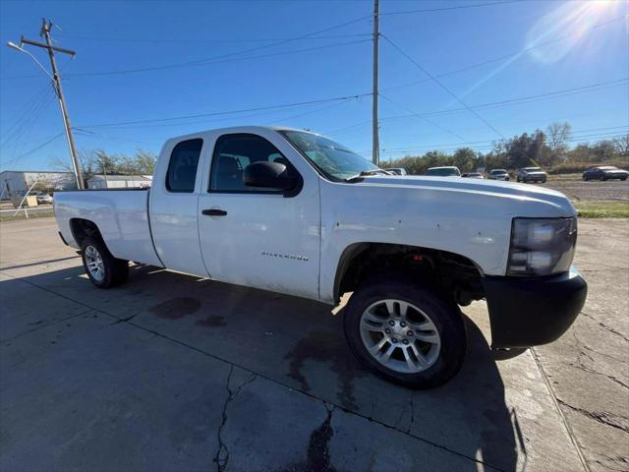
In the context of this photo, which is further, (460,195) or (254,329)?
(254,329)

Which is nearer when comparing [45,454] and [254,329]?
[45,454]

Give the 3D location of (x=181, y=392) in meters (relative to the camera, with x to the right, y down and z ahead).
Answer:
(-1.02, 1.20, 2.29)

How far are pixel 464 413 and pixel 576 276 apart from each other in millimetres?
1167

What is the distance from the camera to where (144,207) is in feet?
11.8

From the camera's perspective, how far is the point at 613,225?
7980 mm

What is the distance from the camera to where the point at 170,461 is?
1.73 m

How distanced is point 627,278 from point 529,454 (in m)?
4.20

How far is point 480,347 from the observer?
2840 mm

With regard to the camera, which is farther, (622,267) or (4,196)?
(4,196)

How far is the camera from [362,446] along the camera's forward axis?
180 centimetres

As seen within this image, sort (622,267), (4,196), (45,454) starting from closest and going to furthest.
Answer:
(45,454)
(622,267)
(4,196)

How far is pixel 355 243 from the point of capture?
7.36 ft

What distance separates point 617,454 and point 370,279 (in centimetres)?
173

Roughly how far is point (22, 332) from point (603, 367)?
575 centimetres

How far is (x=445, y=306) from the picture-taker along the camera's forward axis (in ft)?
6.88

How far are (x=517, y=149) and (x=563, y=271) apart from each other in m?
77.9

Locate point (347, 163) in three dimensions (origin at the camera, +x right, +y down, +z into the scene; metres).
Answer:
(0.33, -0.73, 3.02)

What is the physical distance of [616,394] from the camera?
2.20m

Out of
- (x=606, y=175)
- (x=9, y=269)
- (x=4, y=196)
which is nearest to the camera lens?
(x=9, y=269)

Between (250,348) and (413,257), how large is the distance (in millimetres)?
1764

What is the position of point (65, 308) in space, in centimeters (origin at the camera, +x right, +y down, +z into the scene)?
(-329, 95, 395)

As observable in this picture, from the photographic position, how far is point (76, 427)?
6.54ft
